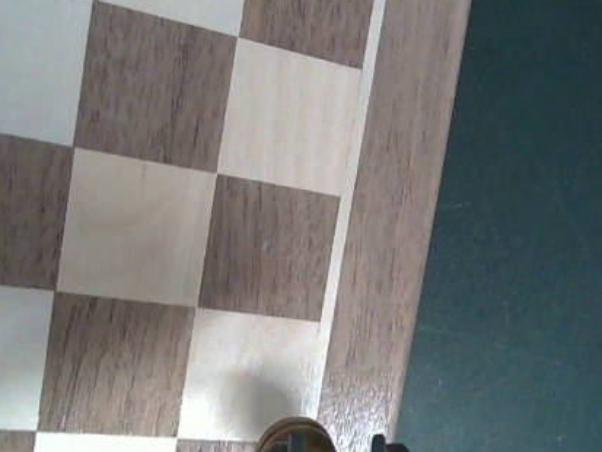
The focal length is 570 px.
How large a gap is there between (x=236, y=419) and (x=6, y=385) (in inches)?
1.96

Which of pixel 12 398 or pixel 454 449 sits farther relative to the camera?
pixel 454 449

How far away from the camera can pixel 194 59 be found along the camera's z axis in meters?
0.13

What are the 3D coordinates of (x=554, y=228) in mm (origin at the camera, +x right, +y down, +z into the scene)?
(83, 1, 182)

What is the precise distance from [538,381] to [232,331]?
0.364 ft

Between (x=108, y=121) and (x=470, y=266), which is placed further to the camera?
(x=470, y=266)

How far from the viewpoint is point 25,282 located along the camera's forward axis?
0.12 meters

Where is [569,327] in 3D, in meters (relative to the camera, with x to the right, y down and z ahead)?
(0.090, 0.034, 0.185)

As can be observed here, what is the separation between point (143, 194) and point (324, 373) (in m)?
0.06

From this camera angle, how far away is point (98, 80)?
0.12m

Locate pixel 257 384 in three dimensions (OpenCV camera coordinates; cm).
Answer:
(-1.0, 3.8, 13.5)

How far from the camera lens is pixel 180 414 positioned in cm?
13.0

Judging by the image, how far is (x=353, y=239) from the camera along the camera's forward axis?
0.14 meters

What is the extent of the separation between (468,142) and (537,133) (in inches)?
0.98

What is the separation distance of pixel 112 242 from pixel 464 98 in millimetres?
110

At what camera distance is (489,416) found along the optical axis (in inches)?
7.02

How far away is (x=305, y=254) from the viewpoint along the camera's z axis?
0.14 m

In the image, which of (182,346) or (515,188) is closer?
(182,346)

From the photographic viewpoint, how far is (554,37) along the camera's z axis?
181mm

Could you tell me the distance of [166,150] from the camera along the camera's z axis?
0.421 ft
